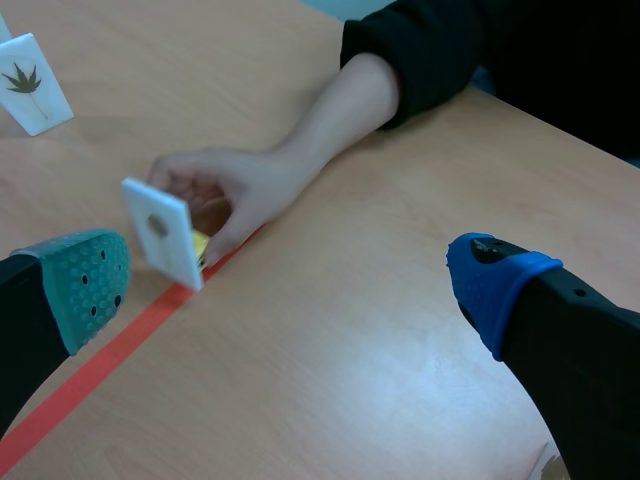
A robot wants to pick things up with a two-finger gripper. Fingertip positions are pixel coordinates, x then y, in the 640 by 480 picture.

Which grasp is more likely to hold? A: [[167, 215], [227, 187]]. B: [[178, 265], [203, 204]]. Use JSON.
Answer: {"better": "B", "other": "finger_hits_object"}

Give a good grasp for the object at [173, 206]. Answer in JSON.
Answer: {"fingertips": [[120, 194], [203, 245]]}

